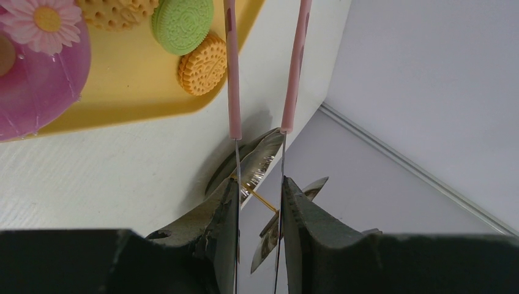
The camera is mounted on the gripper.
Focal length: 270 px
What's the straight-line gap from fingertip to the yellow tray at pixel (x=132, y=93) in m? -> 0.10
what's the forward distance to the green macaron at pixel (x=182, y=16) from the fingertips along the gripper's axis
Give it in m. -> 0.08
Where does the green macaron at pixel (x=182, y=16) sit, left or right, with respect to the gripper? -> left
